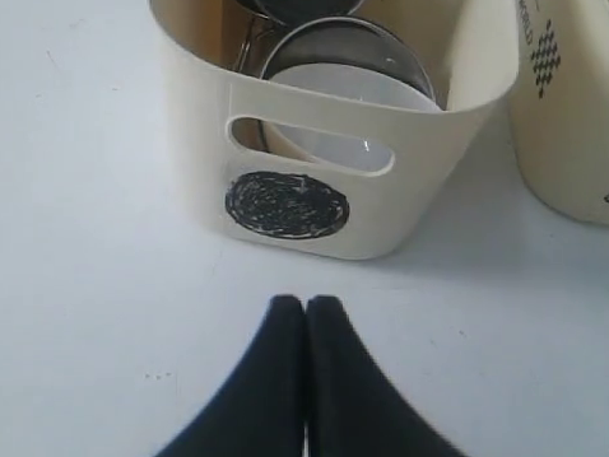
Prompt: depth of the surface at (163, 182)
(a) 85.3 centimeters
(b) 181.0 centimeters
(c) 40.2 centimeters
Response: (c)

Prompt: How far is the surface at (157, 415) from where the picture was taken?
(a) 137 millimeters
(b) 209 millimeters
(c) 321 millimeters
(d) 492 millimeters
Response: (c)

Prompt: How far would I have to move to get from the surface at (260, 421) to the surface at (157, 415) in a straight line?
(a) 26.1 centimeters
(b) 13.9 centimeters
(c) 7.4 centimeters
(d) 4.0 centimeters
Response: (a)

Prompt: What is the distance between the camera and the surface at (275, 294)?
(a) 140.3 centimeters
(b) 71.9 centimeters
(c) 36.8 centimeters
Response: (c)

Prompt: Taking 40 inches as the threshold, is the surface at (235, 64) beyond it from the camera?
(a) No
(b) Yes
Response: (a)

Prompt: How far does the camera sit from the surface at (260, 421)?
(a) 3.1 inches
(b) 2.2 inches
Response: (a)

